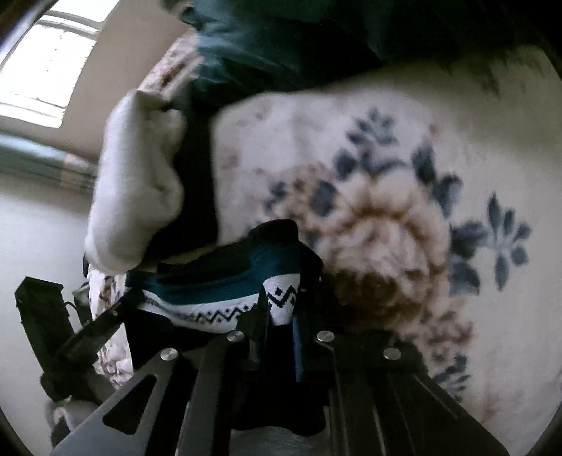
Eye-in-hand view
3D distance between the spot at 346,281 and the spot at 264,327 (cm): 6.9
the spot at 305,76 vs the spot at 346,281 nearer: spot at 346,281
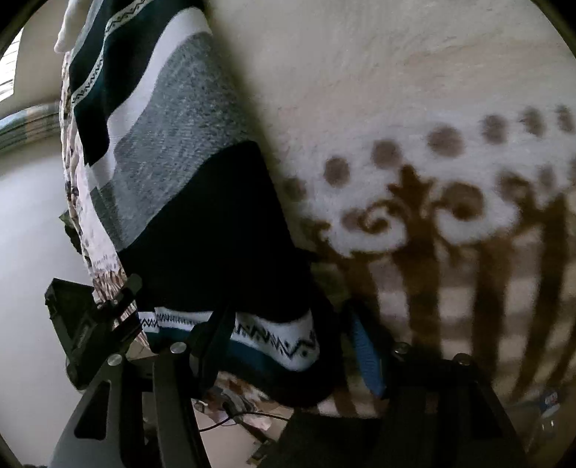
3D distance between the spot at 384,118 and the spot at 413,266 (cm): 7.0
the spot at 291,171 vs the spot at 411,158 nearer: spot at 411,158
